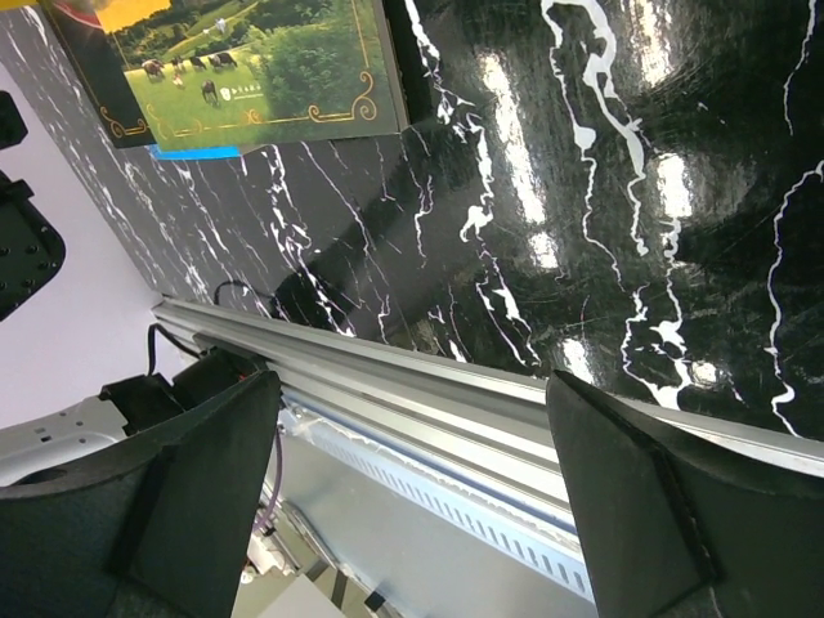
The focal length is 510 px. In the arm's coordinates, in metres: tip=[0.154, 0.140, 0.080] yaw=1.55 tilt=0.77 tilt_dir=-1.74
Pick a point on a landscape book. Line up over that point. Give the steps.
Landscape book: at (219, 71)
Spot straight below the gripper: (546, 268)
Offset right in the picture ~ -0.146 m
Offset up in the picture ~ 0.047 m
Picture right, in the arm's axes = (cos(yaw), sin(yaw)) = (cos(1.55), sin(1.55)) = (0.021, 1.000)
Picture up, in the arm's axes = (-sin(yaw), cos(yaw)) = (-1.000, 0.021)
Move = offset right * picture right + offset up * picture up = -0.146 * (0.021, 1.000) + 0.047 * (-1.000, 0.021) = (-0.050, -0.145) m
Goal = tip + move = (0.154, 0.140) + (-0.050, -0.145) = (0.104, -0.005) m
Length of the move = sqrt((-0.050)**2 + (-0.145)**2) = 0.153 m
Lined up before the move (within 0.02 m)? 0.153 >= 0.02, so no
